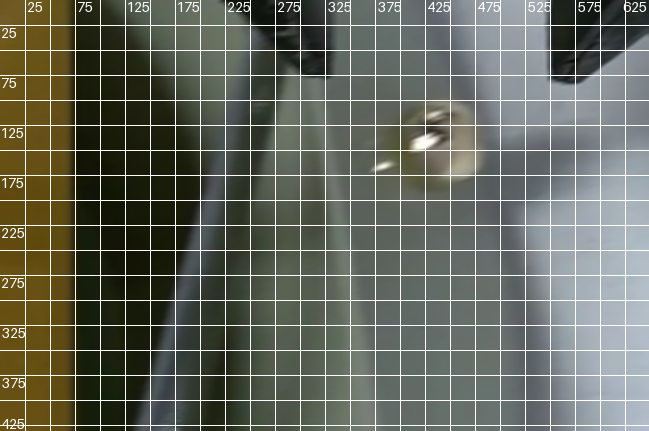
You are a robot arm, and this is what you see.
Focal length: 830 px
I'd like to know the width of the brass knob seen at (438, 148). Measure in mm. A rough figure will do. My estimate is 23 mm.
